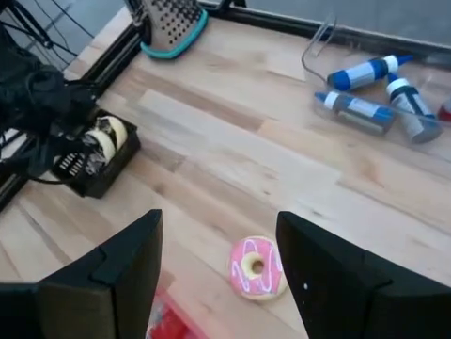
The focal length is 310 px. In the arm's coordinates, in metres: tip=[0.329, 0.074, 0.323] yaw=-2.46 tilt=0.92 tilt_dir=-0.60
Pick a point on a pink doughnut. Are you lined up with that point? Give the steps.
Pink doughnut: pixel (256, 268)
Spot straight below the gripper: (294, 308)
Gap right in the image ~ -0.039 m
Gap up in the image ~ 0.049 m
Image right, in the arm's axes = (cos(yaw), sin(yaw)) = (cos(-2.46), sin(-2.46)) = (-0.777, -0.630)
Image up, in the arm's axes = (-sin(yaw), cos(yaw)) = (0.630, -0.777)
Move = gap right * image right + gap up * image up = -0.039 * (-0.777, -0.630) + 0.049 * (0.630, -0.777) = (0.061, -0.014) m
Goal = tip + move = (0.329, 0.074) + (0.061, -0.014) = (0.390, 0.060) m
Distance to move = sqrt(0.061**2 + (-0.014)**2) = 0.063 m
Lined up (within 0.02 m)? 0.063 >= 0.02, so no
